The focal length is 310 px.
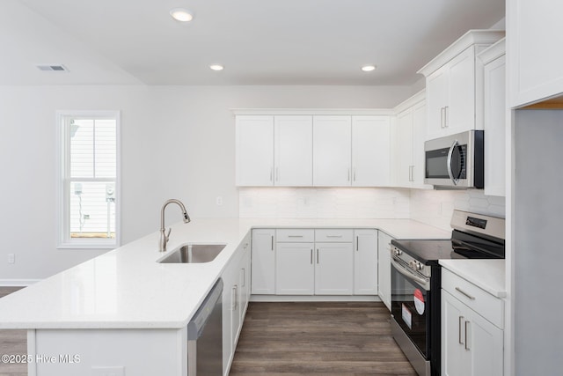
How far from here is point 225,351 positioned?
80.0 inches

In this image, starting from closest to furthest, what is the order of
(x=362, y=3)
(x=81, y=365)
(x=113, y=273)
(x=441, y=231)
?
(x=81, y=365) < (x=113, y=273) < (x=362, y=3) < (x=441, y=231)

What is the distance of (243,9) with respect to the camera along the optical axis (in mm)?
2229

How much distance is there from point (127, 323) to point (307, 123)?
305 centimetres

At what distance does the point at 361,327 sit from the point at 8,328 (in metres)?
2.67

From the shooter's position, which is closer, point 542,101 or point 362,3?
point 542,101

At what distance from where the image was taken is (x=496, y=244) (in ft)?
6.98

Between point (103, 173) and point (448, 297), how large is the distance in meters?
4.17

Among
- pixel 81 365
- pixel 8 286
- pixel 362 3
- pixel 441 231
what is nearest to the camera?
pixel 81 365

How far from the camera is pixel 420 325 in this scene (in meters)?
2.14

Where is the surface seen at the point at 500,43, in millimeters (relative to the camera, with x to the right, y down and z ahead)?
(1259, -831, 1813)

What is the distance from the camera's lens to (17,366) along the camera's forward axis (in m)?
2.33

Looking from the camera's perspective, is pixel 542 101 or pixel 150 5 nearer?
pixel 542 101

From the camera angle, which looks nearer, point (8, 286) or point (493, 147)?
point (493, 147)

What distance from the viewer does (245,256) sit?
10.2 feet

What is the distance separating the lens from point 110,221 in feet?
13.8

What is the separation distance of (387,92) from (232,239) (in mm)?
2809

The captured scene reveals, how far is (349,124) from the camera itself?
3.79 meters

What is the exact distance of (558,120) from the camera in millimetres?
1417

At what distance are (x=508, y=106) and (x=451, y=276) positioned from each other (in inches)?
39.1

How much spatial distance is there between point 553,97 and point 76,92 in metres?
4.78

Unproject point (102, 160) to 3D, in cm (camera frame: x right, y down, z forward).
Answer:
(-238, -36, 419)

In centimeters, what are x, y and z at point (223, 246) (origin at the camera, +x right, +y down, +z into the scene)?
(-48, 47, 256)
